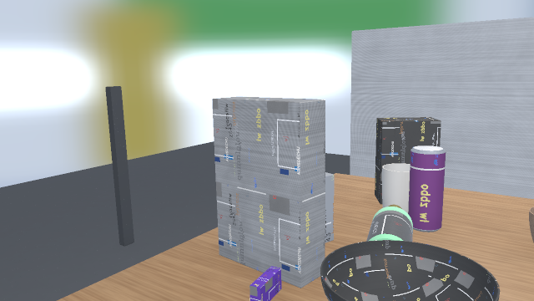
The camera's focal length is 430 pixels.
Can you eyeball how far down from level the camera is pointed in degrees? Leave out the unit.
11

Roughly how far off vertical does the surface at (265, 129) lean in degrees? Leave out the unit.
0

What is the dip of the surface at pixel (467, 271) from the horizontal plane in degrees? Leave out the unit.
74

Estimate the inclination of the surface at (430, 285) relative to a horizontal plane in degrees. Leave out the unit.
44

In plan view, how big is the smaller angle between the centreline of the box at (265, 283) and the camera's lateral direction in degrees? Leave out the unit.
62

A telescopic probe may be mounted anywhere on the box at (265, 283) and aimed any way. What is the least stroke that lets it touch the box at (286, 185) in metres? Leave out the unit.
0.017

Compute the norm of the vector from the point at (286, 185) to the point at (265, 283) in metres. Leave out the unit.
0.116

